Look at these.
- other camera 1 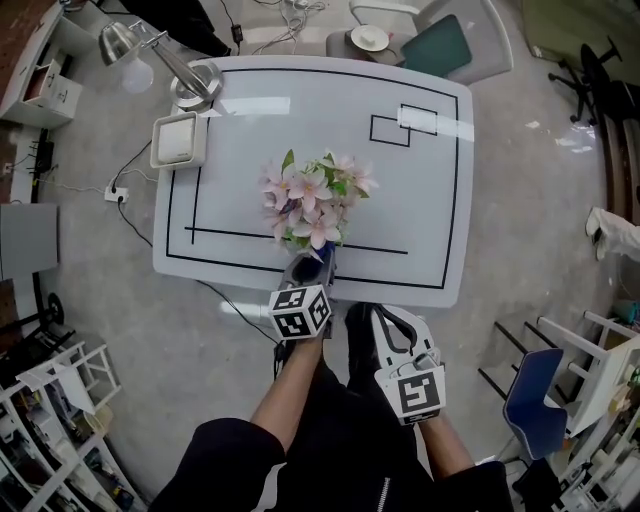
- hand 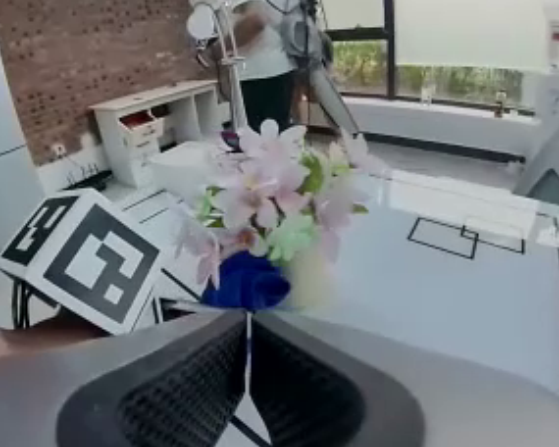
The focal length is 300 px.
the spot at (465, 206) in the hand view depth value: 1.6 ft
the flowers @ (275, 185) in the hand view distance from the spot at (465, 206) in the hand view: 1.3 ft
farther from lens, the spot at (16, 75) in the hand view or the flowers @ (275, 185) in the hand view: The spot at (16, 75) in the hand view
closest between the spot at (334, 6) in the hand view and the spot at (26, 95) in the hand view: The spot at (26, 95) in the hand view
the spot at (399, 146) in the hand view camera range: 9.2 ft
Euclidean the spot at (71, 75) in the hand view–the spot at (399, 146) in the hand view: 10.6 ft
